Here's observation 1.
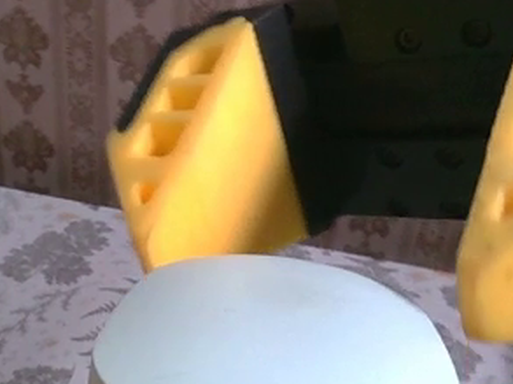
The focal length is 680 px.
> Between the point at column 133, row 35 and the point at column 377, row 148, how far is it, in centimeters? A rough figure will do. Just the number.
61
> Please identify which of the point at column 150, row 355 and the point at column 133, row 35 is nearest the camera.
point at column 150, row 355
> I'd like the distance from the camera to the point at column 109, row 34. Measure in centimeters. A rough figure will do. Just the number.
75
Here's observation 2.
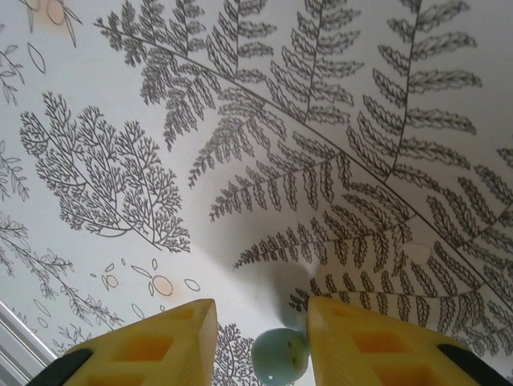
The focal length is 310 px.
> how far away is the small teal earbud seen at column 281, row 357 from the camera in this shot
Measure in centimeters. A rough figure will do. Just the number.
9
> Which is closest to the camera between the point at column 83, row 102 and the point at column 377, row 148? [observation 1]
point at column 377, row 148
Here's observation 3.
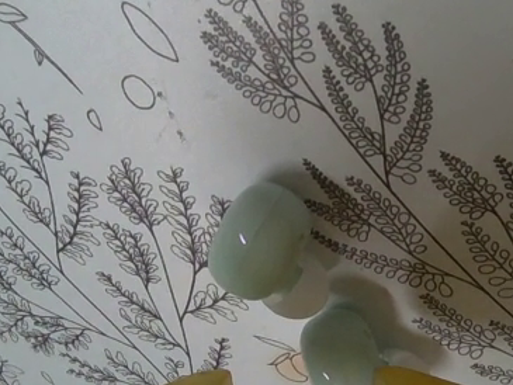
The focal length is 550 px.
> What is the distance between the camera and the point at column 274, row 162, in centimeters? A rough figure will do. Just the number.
9
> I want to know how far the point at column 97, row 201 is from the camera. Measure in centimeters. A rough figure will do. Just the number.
11
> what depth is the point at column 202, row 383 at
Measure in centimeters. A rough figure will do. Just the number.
8
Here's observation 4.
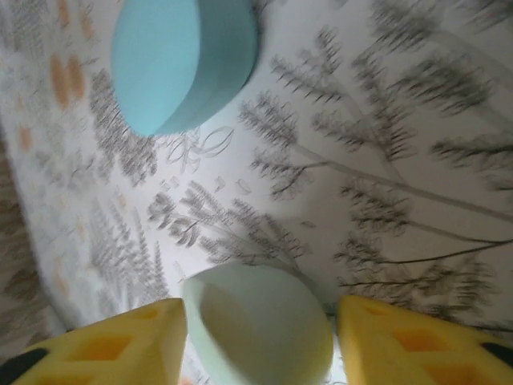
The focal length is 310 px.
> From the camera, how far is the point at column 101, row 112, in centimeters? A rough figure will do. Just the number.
19
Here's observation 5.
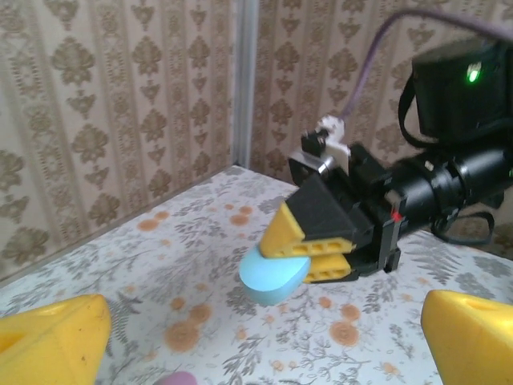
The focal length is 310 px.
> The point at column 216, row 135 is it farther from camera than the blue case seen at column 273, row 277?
Yes.
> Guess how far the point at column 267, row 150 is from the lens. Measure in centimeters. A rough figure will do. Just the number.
89
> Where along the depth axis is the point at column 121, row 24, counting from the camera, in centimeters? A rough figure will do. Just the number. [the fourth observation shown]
10
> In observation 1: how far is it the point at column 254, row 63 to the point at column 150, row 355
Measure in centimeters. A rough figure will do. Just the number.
10
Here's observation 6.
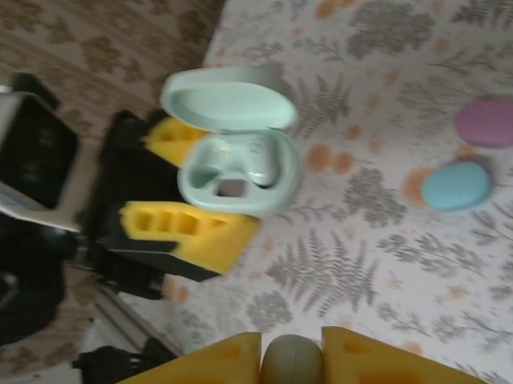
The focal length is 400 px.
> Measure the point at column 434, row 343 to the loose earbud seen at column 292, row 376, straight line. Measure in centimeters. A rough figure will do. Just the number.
32
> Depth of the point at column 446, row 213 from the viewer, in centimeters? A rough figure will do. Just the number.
37
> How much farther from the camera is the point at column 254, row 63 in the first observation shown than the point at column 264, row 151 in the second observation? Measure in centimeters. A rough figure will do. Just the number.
7
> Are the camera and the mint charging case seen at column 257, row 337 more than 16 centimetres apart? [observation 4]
No.
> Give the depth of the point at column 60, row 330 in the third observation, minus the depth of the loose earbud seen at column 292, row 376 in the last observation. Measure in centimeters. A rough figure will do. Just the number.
6
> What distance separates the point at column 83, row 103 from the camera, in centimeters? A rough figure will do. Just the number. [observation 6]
73
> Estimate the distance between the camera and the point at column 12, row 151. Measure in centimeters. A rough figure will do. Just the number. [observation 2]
12
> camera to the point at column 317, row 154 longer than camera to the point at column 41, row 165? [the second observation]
No.
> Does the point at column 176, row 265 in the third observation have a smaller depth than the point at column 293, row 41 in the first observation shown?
Yes.
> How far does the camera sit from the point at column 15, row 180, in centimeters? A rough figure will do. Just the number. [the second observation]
13
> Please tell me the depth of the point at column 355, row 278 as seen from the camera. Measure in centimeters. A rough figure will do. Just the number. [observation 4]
9
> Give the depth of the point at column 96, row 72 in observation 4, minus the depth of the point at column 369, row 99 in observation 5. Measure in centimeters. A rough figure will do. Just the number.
-50
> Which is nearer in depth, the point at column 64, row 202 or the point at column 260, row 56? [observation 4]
point at column 260, row 56
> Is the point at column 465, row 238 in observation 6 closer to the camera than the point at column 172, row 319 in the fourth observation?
No.
